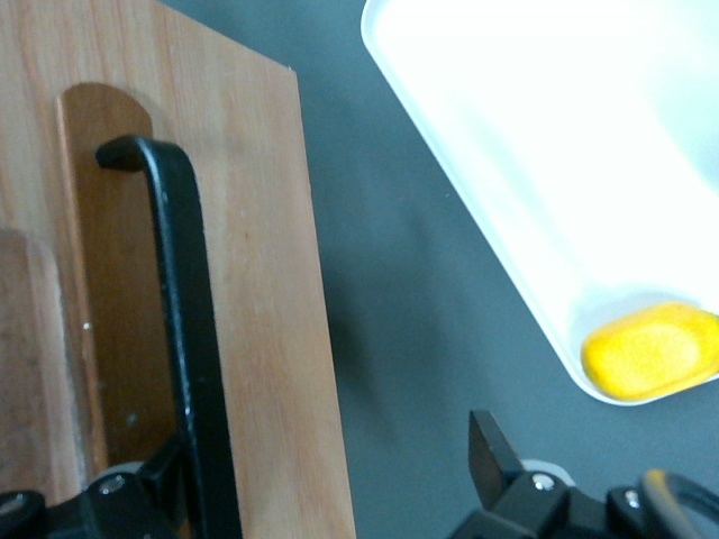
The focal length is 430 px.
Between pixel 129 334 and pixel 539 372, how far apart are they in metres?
0.29

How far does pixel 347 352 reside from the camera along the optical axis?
1.382 feet

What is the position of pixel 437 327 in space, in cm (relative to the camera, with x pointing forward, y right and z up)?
(37.0, 6.2, -4.9)

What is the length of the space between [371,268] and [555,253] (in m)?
0.16

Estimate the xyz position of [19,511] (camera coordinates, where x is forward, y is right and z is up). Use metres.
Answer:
(0.088, -0.070, -0.049)

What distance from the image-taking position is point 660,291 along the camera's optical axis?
0.928 feet

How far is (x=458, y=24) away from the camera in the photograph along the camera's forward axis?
1.115 feet

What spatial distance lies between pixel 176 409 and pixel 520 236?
0.28 m

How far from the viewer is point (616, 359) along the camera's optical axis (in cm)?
27.1

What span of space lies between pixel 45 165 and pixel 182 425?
0.09 metres

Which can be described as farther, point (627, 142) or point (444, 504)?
point (444, 504)

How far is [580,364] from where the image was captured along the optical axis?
0.31 m

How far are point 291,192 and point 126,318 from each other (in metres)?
0.10

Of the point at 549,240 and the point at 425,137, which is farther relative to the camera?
the point at 425,137

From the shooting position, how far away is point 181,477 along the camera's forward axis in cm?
11.5

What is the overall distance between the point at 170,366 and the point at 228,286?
58 millimetres

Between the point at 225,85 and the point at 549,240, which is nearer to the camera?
the point at 225,85

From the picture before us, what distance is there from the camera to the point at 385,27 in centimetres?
37.4

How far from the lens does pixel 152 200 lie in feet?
0.38

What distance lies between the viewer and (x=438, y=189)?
1.184 feet

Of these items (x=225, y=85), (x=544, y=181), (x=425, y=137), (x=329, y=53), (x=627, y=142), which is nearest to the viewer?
(x=225, y=85)

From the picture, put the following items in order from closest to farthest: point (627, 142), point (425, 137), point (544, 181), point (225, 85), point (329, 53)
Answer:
point (225, 85) < point (627, 142) < point (544, 181) < point (425, 137) < point (329, 53)

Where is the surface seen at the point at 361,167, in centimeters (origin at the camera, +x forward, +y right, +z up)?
(39.9, -0.3, 9.4)
